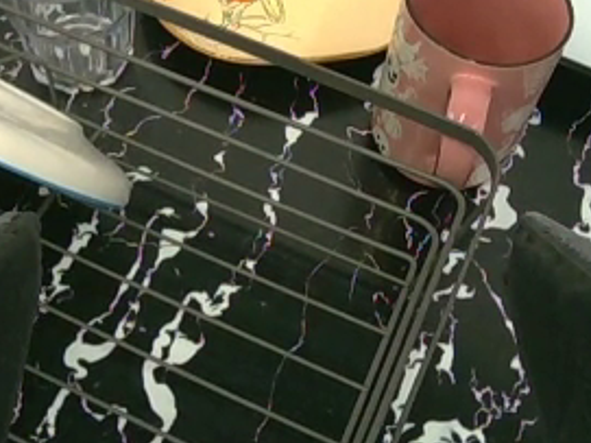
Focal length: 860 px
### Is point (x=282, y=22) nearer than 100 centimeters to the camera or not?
Yes.

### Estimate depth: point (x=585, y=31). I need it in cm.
52.4 centimeters.

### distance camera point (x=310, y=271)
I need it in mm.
473 millimeters.

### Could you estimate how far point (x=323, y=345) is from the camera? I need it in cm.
45.3 centimeters.

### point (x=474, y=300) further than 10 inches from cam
Yes.

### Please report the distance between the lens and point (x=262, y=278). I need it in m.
0.469 meters.

